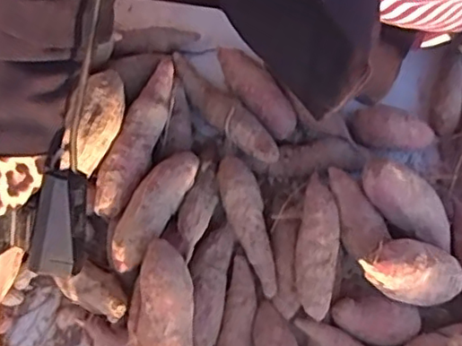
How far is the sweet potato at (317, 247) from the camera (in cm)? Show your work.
Edge pixels: (325, 184), (309, 316)
Real size ≈ 11.4 cm
Size in pixels = √((325 - 309)² + (316 - 184)²) = 133 px
Focal length ≈ 610 px
Depth = focal length · real size / size in pixels = 610 · 11.4 / 133 = 52.3 cm
